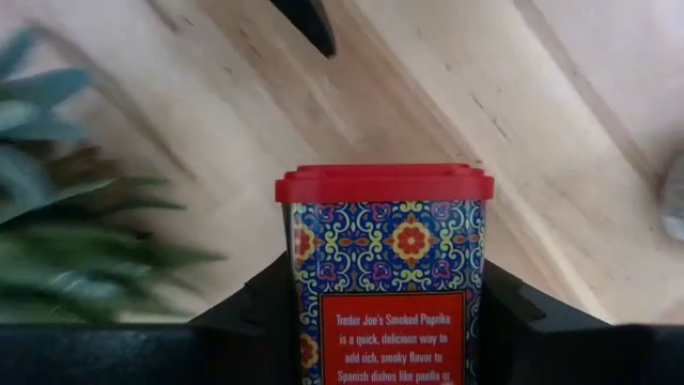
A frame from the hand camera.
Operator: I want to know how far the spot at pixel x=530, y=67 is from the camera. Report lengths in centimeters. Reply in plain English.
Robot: From the lens, the spot at pixel x=530, y=67 is about 14.2 cm away.
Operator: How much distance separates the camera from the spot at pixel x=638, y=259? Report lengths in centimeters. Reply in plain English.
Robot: The camera sees the spot at pixel x=638, y=259 at a depth of 14.8 cm.
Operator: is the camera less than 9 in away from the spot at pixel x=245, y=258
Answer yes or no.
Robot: Yes.
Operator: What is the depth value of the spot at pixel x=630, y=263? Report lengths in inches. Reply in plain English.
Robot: The spot at pixel x=630, y=263 sits 5.9 in from the camera.
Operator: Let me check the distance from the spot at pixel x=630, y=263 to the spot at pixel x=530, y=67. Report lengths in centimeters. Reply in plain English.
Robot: A string stretched from the spot at pixel x=630, y=263 to the spot at pixel x=530, y=67 would measure 9.5 cm.
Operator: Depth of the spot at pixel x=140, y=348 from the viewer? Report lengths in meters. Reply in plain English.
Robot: The spot at pixel x=140, y=348 is at a depth of 0.035 m.
